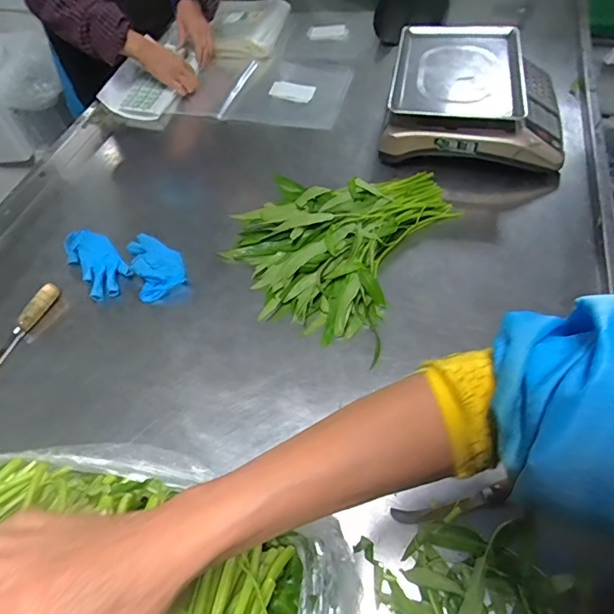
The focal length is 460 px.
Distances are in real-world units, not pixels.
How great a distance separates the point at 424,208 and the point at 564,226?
0.825ft

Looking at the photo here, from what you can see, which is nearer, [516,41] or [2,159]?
[516,41]

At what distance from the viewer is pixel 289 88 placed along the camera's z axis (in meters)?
1.097

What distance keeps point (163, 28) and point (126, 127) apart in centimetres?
31.3

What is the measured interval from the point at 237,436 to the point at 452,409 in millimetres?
422

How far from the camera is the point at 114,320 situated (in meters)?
0.773

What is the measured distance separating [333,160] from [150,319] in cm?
48.9

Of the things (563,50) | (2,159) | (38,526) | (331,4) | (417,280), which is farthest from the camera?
(2,159)

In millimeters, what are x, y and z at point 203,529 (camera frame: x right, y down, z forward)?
(-57, 123, 258)

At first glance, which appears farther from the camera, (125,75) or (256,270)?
(125,75)

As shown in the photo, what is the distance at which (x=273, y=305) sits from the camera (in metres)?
0.748

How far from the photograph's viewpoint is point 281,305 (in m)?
0.745

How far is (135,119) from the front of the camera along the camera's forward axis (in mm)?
1085

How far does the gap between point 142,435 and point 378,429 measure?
475 mm

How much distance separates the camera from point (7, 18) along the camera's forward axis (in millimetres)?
1961

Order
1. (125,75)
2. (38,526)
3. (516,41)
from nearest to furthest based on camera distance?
(38,526), (516,41), (125,75)

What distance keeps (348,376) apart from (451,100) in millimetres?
580

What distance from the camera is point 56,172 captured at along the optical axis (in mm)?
971

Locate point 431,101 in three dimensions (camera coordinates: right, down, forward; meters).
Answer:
(0.238, -0.392, 0.883)

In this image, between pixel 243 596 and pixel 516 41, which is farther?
pixel 516 41

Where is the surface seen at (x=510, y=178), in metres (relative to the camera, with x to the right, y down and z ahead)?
(0.391, -0.248, 0.882)

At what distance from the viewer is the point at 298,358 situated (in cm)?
69.5

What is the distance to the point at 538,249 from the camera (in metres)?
0.784
